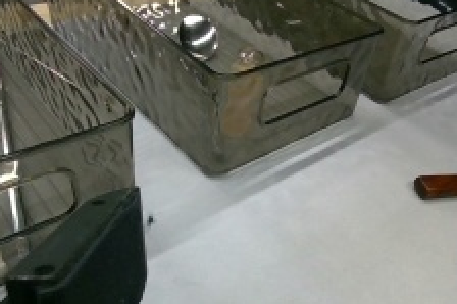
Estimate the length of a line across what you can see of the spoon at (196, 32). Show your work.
Actual size ≈ 3.9 cm
Endpoints: (184, 20), (215, 52)
Size in pixels = sqrt((215 - 184)^2 + (52 - 20)^2) = 45 px
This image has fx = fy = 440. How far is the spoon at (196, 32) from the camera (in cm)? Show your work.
Depth = focal length * actual size / size in pixels = 440 * 3.9 / 45 = 38.1 cm
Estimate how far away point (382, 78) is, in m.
0.381
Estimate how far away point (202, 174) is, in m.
0.294
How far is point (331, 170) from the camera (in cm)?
31.6
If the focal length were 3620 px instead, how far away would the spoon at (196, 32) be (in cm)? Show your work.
Depth = focal length * actual size / size in pixels = 3620 * 3.9 / 45 = 313.7 cm
